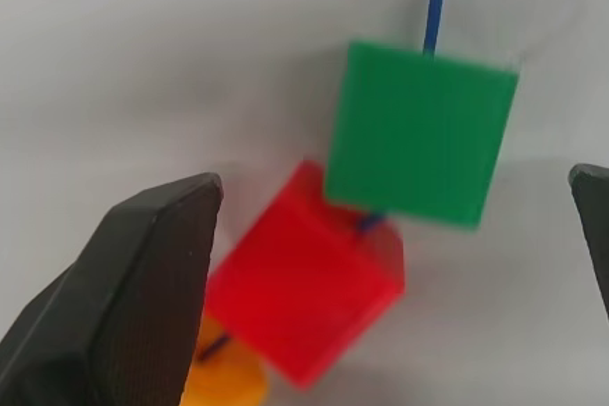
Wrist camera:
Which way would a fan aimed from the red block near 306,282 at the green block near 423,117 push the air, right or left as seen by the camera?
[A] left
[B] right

B

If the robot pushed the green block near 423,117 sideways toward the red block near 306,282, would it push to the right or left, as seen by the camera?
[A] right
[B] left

B

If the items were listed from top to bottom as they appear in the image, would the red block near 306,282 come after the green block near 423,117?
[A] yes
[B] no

A

